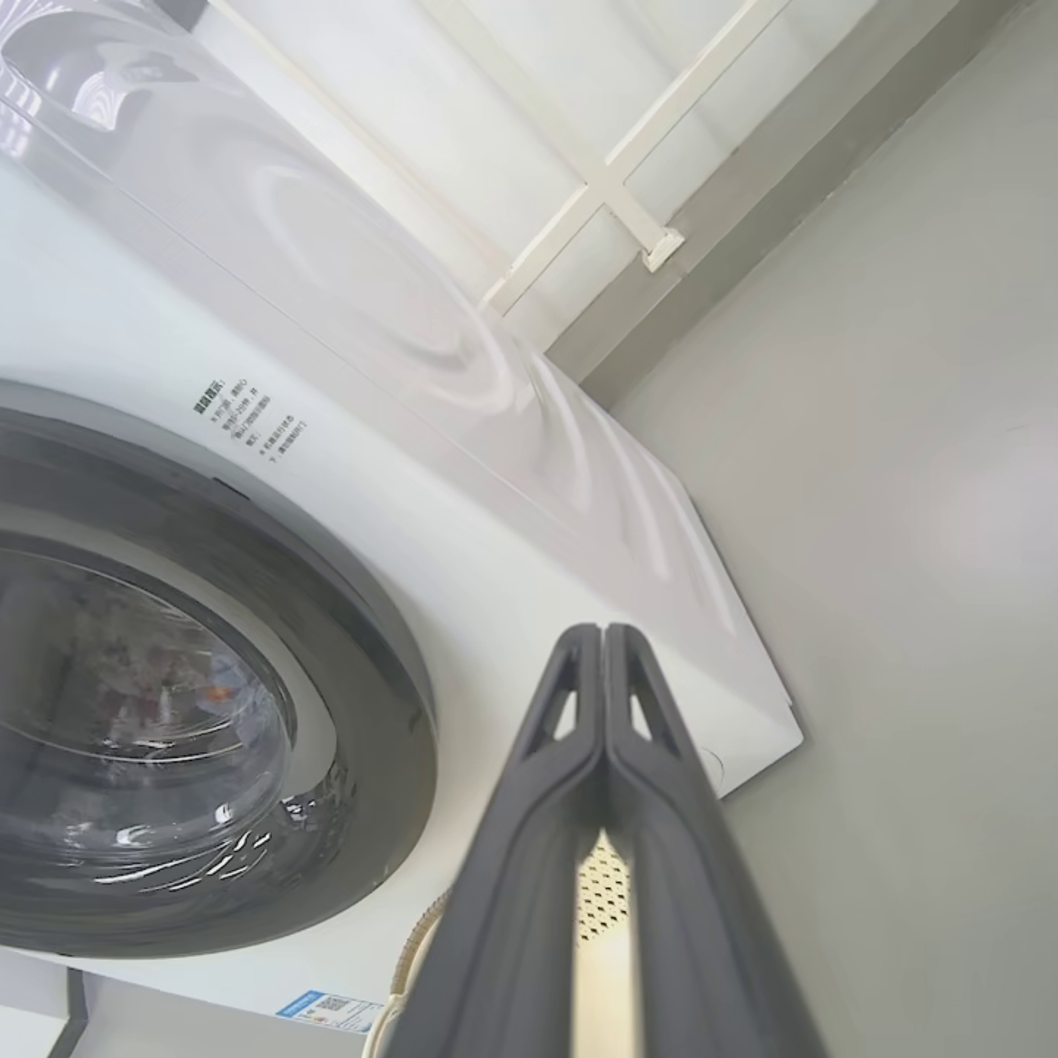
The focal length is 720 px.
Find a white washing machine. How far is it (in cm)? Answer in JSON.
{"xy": [143, 516], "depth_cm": 35.2}
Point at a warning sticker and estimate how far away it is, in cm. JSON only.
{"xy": [331, 1011], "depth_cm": 74.7}
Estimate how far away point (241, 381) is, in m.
0.354
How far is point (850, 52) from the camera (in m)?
1.113
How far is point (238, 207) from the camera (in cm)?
43.5
